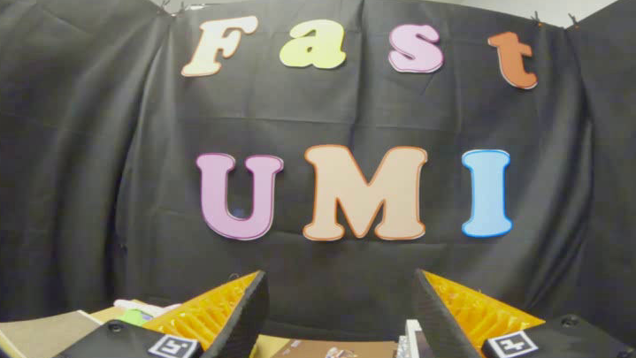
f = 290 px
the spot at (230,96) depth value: 39.4 in
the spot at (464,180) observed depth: 30.9 in
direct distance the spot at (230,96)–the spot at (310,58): 13.2 in
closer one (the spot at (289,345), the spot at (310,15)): The spot at (289,345)
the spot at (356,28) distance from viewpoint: 36.9 in
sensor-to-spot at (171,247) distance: 36.3 in
